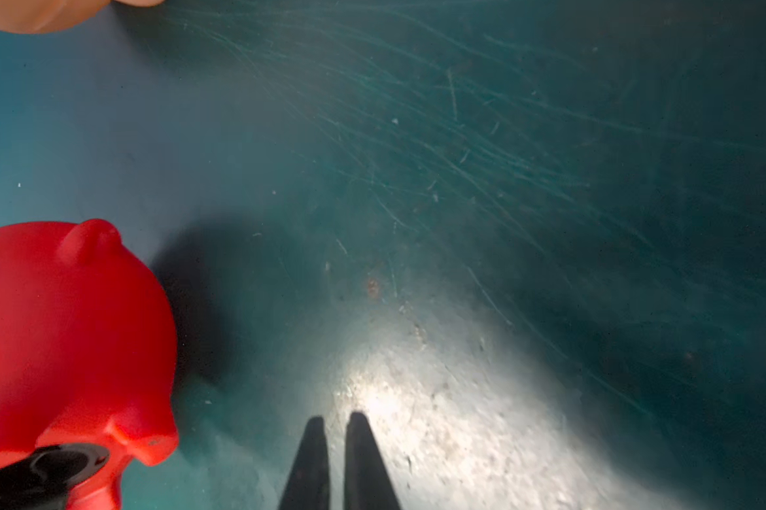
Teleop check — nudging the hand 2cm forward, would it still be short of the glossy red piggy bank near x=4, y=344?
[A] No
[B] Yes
[B] Yes
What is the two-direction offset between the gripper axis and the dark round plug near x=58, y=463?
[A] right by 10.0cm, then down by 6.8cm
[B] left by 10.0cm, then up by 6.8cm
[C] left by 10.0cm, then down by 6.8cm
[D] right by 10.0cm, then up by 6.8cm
[C] left by 10.0cm, then down by 6.8cm
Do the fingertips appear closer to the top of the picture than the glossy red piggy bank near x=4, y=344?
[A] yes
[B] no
[B] no
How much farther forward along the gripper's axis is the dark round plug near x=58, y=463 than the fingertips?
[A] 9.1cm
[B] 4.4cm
[B] 4.4cm
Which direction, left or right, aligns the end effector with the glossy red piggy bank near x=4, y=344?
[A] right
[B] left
[B] left
